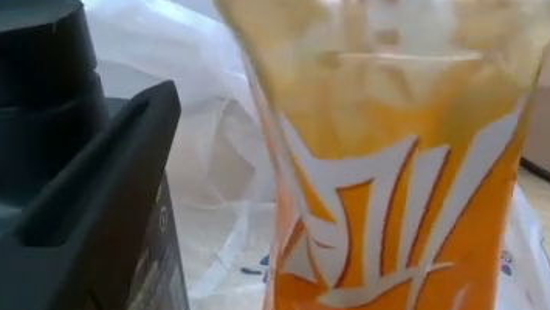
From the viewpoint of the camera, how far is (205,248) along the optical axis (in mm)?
254

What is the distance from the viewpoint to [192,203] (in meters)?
0.273

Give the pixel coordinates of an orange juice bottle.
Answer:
(400,210)

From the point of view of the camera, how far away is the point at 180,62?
0.813 feet

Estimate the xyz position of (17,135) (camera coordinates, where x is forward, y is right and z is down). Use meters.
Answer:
(0.124, -0.058, -0.005)

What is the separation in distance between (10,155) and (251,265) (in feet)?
0.456

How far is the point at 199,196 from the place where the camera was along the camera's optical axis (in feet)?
0.910

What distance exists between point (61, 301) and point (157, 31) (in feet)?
0.560

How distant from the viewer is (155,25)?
22.4 centimetres

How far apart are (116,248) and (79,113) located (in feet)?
0.166

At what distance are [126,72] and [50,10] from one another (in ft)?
0.337

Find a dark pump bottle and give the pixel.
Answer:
[19,194]

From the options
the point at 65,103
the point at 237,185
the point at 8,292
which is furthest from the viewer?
the point at 237,185

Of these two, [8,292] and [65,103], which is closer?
[8,292]

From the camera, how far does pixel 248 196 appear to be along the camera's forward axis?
28.0cm

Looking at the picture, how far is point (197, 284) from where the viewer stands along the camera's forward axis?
9.30 inches

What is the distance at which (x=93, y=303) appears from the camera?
84mm

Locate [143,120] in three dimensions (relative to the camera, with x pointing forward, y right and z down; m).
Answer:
(0.115, -0.028, -0.008)
